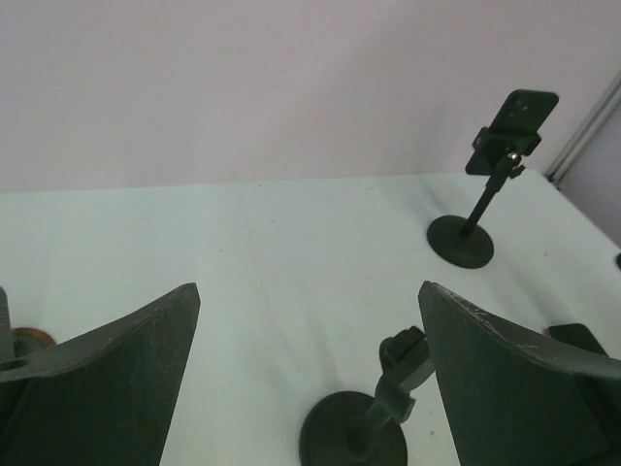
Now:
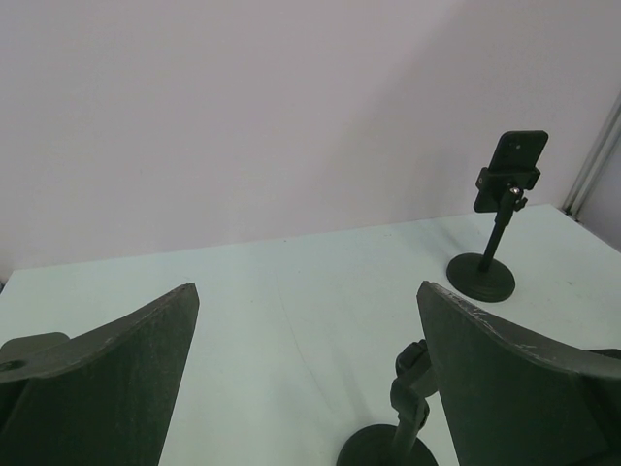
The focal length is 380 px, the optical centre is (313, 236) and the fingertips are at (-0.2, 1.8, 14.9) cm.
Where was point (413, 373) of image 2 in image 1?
[404, 368]
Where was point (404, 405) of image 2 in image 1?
[390, 402]
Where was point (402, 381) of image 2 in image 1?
[391, 377]
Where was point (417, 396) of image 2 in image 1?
[406, 394]
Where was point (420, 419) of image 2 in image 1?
[406, 417]
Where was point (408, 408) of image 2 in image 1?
[393, 405]
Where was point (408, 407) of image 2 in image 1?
[395, 405]
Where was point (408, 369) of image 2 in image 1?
[397, 362]
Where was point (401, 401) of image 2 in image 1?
[387, 398]
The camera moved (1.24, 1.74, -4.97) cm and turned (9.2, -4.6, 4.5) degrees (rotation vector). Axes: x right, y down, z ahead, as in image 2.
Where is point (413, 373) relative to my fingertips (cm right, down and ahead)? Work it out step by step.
Match in image 1: (404, 368)
Lens distortion: small
Corrected for the turn = (404, 368) rotated by (-9.2, 4.6, -4.5) degrees = (459, 436)
Shift in y = 436 − 373 = 63 px
Pixels from centre = 436 − 236 = 200 px
Depth = (focal length × move down − pixels from centre × move ahead) / shift = (380 × 1.74 − 200 × (-4.97)) / 63 = (661.2 − (-994)) / 63 = 1655.2 / 63 = 26.3 cm
Right of the camera = (x − centre x) × depth / focal length = (413 − 313) × 26.3 / 380 = 6.9 cm
Down from the camera = (y − centre y) × depth / focal length = (373 − 236) × 26.3 / 380 = 9.5 cm
Offset = (right, down, depth) − fingertips = (6.9, 9.5, 26.3) − (-0.2, 1.8, 14.9) = (7.1, 7.7, 11.4) cm
If I closed now, would that point be between the fingertips? no
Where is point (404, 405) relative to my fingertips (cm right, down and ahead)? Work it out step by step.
Match in image 1: (390, 402)
Lens distortion: small
Corrected for the turn = (390, 402) rotated by (-9.2, 4.6, -4.5) degrees = (448, 477)
Shift in y = 477 − 405 = 72 px
Pixels from centre = 477 − 236 = 241 px
Depth = (focal length × move down − pixels from centre × move ahead) / shift = (380 × 1.74 − 241 × (-4.97)) / 72 = (661.2 − (-1197.77)) / 72 = 1858.97 / 72 = 25.8 cm
Right of the camera = (x − centre x) × depth / focal length = (404 − 313) × 25.8 / 380 = 6.2 cm
Down from the camera = (y − centre y) × depth / focal length = (405 − 236) × 25.8 / 380 = 11.5 cm
Offset = (right, down, depth) − fingertips = (6.2, 11.5, 25.8) − (-0.2, 1.8, 14.9) = (6.4, 9.7, 10.9) cm
If I closed now, would that point be between the fingertips? no
